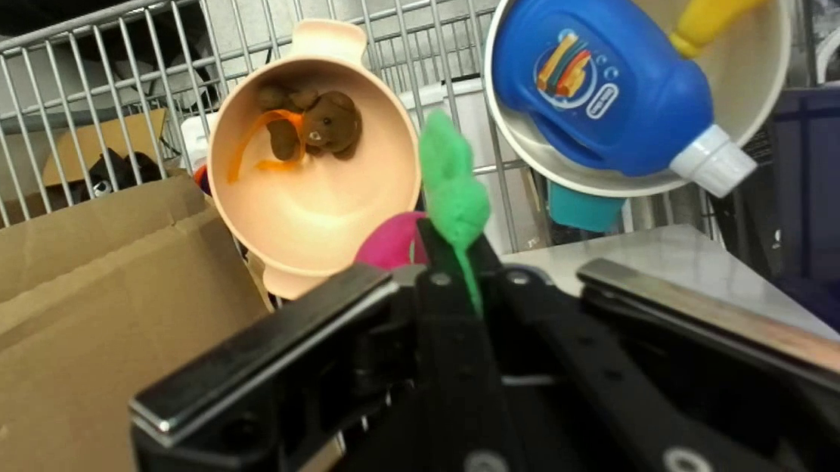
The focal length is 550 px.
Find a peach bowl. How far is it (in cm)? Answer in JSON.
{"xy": [315, 219], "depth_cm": 34.2}
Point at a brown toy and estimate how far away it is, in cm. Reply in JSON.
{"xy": [334, 125], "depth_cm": 30.9}
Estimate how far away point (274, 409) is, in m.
0.093
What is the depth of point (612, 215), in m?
0.262
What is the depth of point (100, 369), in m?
0.249
